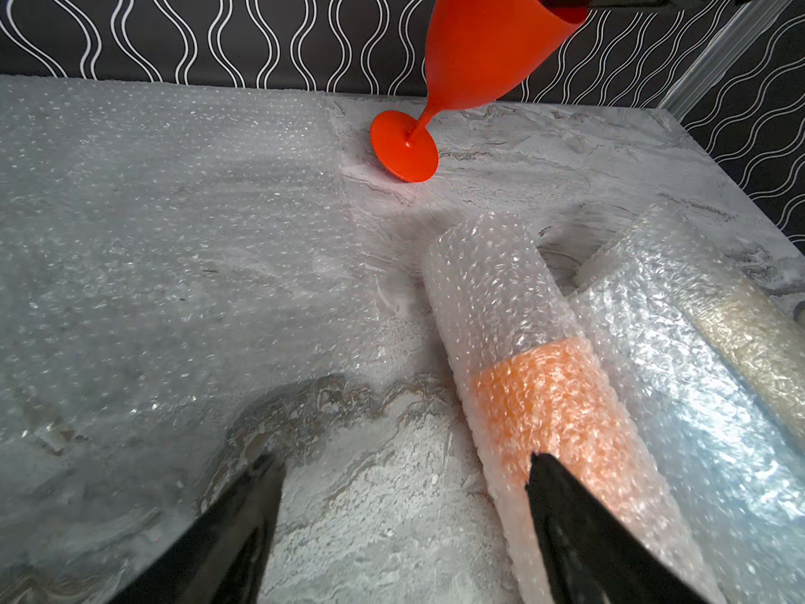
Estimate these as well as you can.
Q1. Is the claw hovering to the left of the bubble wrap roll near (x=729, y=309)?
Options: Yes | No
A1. Yes

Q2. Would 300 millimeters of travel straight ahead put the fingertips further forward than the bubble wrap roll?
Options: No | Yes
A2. Yes

